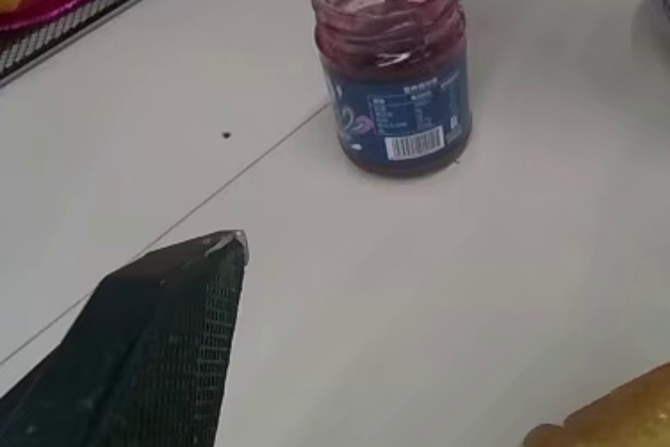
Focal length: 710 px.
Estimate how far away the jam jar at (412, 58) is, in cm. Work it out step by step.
Real size ≈ 5.3 cm
Opposite edges: (323, 66), (465, 54)
Size in pixels = √((465 - 323)² + (66 - 54)²) = 143 px
Distance from the camera = focal length · real size / size in pixels = 710 · 5.3 / 143 = 26.3 cm
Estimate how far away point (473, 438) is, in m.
0.22
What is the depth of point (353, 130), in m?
0.28
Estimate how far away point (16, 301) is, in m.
0.27
